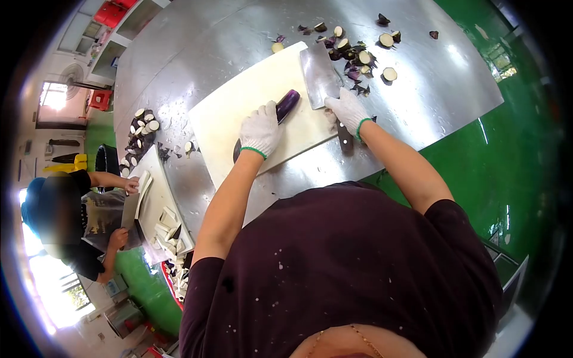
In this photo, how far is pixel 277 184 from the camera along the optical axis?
0.493 meters

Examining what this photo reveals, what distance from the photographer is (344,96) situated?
1.194ft

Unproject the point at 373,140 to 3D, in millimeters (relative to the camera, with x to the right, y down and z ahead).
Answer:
(164, -92, 331)

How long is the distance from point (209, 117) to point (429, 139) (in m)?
0.655

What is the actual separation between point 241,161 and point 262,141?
0.214 ft

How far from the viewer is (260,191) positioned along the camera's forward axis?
501mm

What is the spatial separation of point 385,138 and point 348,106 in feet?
0.338

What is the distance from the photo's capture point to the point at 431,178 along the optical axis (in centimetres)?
24.3

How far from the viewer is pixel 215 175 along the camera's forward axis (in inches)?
19.87

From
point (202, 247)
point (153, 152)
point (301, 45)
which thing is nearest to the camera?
point (202, 247)

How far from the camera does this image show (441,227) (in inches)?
6.02

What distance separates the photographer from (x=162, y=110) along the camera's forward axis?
0.570 m

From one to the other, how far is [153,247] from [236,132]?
62.3cm

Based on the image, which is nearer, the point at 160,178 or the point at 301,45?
the point at 301,45

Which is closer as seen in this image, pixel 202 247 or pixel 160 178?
pixel 202 247

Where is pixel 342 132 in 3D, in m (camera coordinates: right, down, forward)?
(0.118, -0.125, 0.396)

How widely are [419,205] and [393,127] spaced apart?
0.259 metres

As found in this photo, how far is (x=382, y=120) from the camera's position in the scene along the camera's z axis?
0.419 meters

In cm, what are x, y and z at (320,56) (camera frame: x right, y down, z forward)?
(7.8, -35.3, 40.0)

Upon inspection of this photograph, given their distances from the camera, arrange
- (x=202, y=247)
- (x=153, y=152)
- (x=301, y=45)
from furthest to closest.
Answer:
(x=153, y=152)
(x=301, y=45)
(x=202, y=247)

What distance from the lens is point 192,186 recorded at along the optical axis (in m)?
0.550

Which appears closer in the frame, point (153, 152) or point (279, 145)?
point (279, 145)

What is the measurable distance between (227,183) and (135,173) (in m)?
0.647
